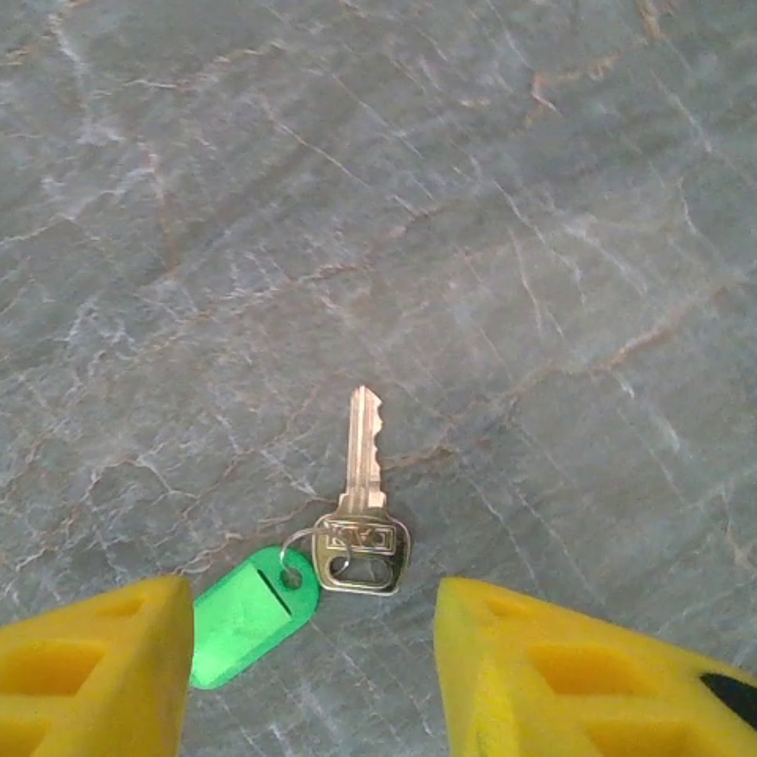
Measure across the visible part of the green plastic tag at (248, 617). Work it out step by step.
Physical size ≈ 2.1 cm
Endpoints: (221, 581), (271, 648)
Size in the image = sqrt((271 - 221)^2 + (648 - 581)^2) = 84 px
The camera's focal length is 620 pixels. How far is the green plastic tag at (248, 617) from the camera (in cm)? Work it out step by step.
Depth = focal length * physical size / size in the image = 620 * 2.1 / 84 = 15.5 cm
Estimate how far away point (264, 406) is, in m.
0.17
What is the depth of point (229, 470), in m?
0.17
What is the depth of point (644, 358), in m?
0.15
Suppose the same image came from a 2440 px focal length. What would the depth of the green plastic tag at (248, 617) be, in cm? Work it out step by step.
Depth = focal length * physical size / size in the image = 2440 * 2.1 / 84 = 61.0 cm
